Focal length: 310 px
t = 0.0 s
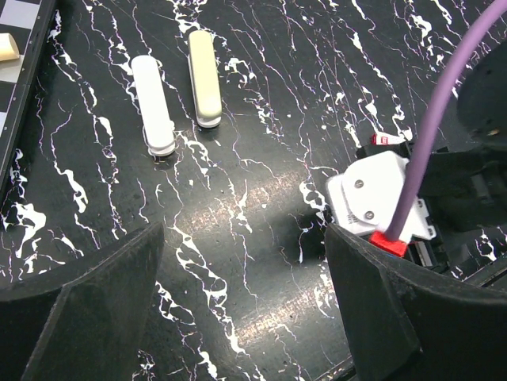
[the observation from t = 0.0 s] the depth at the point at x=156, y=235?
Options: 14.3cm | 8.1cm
14.3cm
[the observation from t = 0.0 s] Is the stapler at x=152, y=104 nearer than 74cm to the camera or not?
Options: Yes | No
Yes
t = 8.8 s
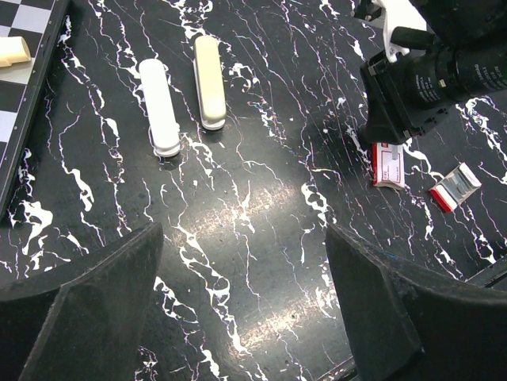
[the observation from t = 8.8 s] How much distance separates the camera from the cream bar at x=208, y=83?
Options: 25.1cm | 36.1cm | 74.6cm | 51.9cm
36.1cm
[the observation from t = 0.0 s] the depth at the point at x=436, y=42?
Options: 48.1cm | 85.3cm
48.1cm
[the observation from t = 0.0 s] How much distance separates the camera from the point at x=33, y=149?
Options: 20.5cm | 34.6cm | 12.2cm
34.6cm
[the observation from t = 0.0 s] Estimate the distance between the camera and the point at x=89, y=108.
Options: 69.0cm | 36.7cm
36.7cm
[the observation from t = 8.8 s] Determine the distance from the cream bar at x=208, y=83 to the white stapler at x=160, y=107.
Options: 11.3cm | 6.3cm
6.3cm
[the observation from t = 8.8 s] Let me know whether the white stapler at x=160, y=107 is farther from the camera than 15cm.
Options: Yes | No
Yes
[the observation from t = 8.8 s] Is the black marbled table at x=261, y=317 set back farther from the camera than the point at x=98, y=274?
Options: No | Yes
Yes
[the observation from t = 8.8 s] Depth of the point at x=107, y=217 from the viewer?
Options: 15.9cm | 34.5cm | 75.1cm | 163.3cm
34.5cm
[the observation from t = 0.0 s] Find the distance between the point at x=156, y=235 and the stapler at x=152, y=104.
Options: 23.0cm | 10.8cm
23.0cm
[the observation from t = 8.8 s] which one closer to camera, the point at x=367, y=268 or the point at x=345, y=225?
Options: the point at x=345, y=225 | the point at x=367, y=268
the point at x=367, y=268
